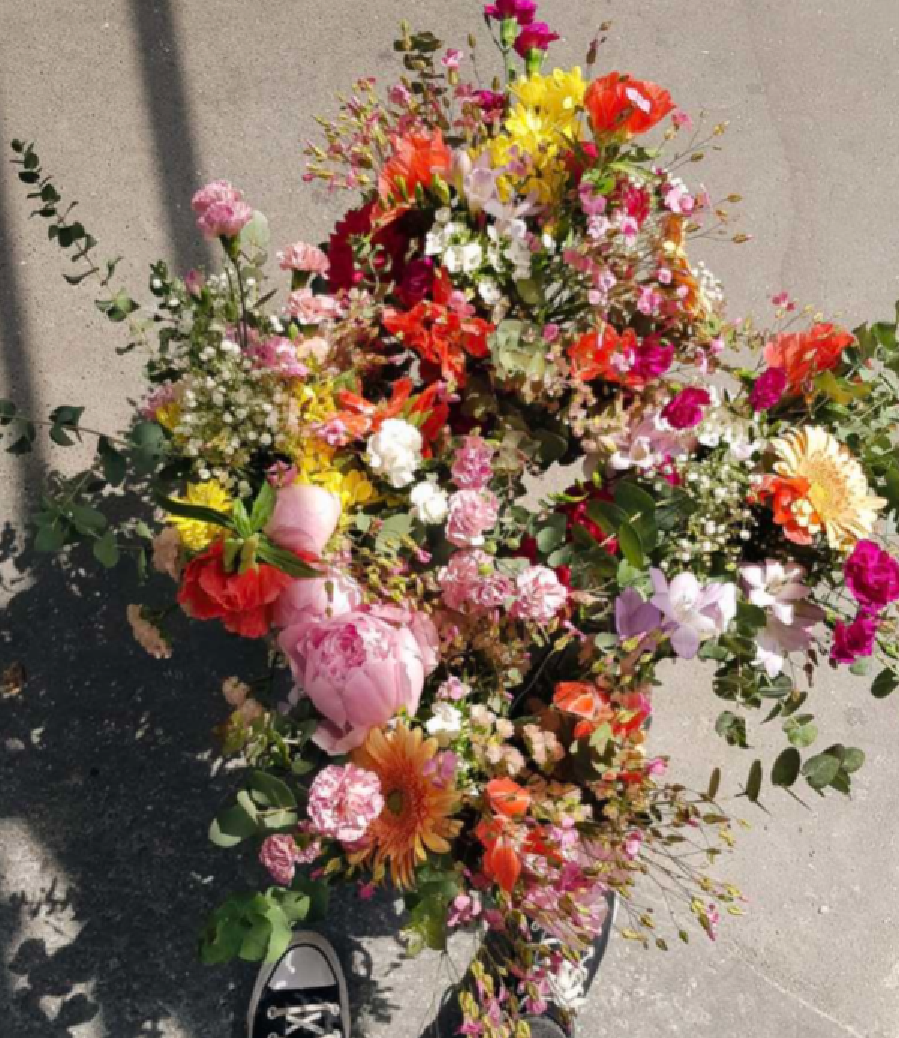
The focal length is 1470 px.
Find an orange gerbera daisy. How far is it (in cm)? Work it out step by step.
Location: (406, 803)
Edge pixels: (402, 724), (411, 887)
Size in pixels = √((411 - 402)² + (887 - 724)²) = 163 px
Real size ≈ 10.7 cm
Distance = focal length × real size / size in pixels = 1470 × 10.7 / 163 = 96.5 cm
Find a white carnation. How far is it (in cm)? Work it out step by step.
Location: (394, 453)
Edge pixels: (394, 486), (396, 418)
Size in pixels = √((396 - 394)² + (486 - 418)²) = 68 px
Real size ≈ 4.4 cm
Distance = focal length × real size / size in pixels = 1470 × 4.4 / 68 = 95.1 cm
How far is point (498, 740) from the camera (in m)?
0.97
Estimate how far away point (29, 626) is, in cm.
138.9
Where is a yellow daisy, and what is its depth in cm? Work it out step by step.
Location: (827, 487)
Edge pixels: (791, 430), (859, 538)
Size in pixels = √((859 - 791)² + (538 - 430)²) = 128 px
Real size ≈ 8.5 cm
Distance = focal length × real size / size in pixels = 1470 × 8.5 / 128 = 97.6 cm
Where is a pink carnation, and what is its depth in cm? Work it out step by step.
Location: (345, 802)
Edge pixels: (328, 836), (361, 769)
Size in pixels = √((361 - 328)² + (836 - 769)²) = 75 px
Real size ≈ 4.7 cm
Distance = focal length × real size / size in pixels = 1470 × 4.7 / 75 = 92.1 cm
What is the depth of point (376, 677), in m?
0.94
